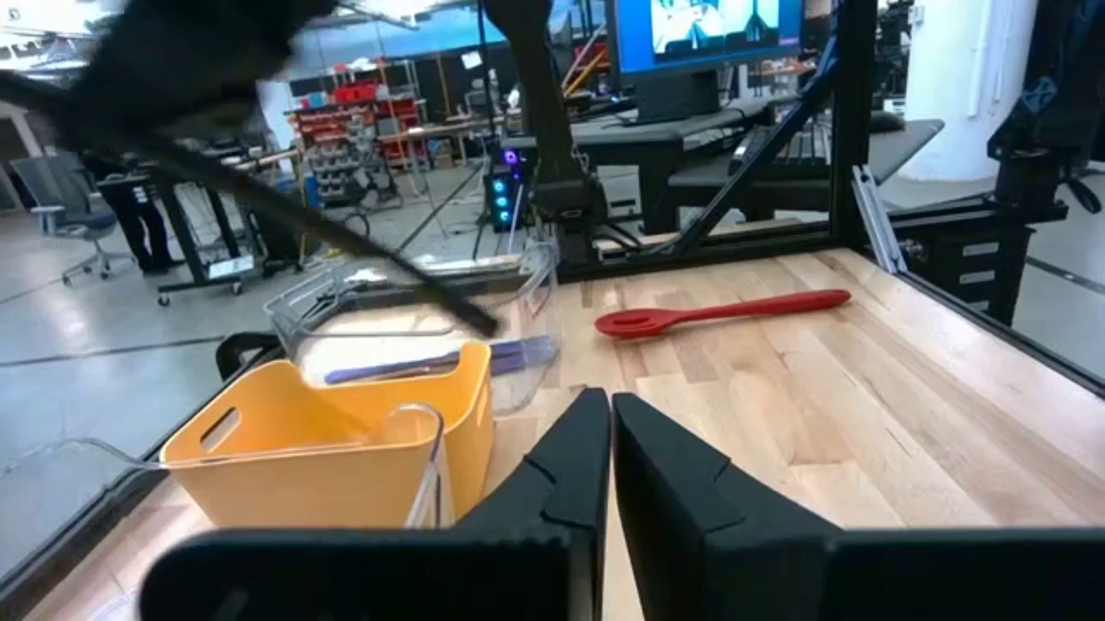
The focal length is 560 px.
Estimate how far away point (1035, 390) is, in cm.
39.4
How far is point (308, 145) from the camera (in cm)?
381.4
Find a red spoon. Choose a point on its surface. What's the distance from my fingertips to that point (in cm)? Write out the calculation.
Where the fingertips would meet: at (609, 410), depth ≈ 11.0 cm
Red spoon: at (643, 321), depth ≈ 57.9 cm
Ahead = object depth − fingertip depth = 57.9 − 11.0 = 46.9 cm
Right of the fingertips ≈ 7.8 cm
Down from the fingertips ≈ -1.0 cm
Total distance = √(ahead² + right² + down²) = √(46.9² + 7.8² + (-1.0)²) = 47.6 cm
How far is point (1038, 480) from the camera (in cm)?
32.6
